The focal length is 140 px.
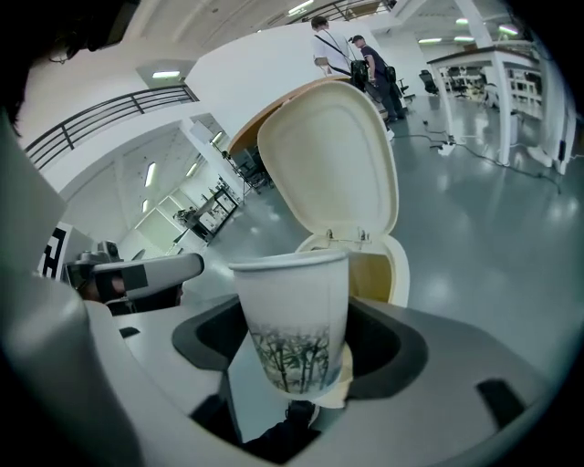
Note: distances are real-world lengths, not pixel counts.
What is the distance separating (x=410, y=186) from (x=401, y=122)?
1.739 m

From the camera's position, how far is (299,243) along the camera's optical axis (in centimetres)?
94.2

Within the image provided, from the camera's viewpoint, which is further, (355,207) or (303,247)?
(303,247)

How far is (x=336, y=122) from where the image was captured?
0.408 feet

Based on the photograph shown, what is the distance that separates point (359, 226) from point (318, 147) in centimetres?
14.4

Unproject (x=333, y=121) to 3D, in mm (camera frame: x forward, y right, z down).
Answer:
(125, 44, -123)

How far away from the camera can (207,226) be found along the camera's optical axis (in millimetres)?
2537

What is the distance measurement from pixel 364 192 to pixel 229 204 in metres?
3.542

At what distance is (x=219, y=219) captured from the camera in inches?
113.14

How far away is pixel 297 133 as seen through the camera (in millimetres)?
157

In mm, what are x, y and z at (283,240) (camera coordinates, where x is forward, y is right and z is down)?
(1077, -82, 57)

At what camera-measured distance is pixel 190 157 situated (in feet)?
14.745

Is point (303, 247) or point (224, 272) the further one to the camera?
point (224, 272)

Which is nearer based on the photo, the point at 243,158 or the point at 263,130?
the point at 263,130

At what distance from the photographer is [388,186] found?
14.4 cm

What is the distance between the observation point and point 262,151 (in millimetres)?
204

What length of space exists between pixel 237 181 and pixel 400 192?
3133mm
